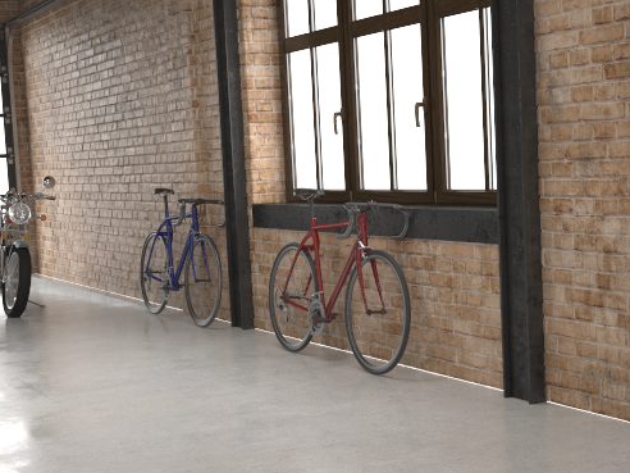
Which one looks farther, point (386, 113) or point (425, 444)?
point (386, 113)

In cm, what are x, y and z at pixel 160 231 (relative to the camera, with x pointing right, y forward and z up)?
(-133, 1005, 4)

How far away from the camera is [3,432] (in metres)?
5.43

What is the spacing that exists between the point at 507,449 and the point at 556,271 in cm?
104

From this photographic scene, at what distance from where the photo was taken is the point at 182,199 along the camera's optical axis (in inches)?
339

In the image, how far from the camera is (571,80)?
5049 mm

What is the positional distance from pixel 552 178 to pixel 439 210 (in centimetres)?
95

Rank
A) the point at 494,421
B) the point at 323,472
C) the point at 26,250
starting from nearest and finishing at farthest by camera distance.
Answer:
the point at 323,472
the point at 494,421
the point at 26,250

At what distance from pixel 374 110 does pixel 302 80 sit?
101 cm

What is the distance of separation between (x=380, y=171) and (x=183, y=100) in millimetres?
2587

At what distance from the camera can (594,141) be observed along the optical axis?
494 centimetres

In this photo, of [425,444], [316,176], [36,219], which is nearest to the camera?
[425,444]

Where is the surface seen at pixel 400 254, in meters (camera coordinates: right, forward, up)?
(0.49, 6.48, -0.10)

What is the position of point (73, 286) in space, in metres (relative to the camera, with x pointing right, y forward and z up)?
(-2.54, 12.27, -0.53)

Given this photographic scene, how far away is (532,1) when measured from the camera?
17.2 feet

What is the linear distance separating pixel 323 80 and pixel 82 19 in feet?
15.2

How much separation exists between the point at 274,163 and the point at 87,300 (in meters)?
3.75

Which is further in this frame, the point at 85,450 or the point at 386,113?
the point at 386,113

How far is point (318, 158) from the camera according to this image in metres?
7.88

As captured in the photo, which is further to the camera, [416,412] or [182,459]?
[416,412]

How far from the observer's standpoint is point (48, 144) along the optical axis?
1310 centimetres

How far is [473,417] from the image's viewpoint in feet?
16.9

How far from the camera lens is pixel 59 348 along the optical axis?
7970 mm
